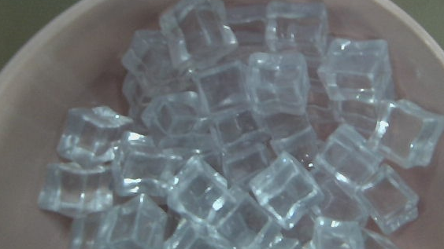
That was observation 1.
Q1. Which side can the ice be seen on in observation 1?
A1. Left

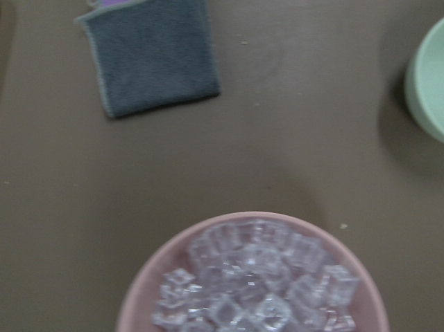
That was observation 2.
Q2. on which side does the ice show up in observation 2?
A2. Right

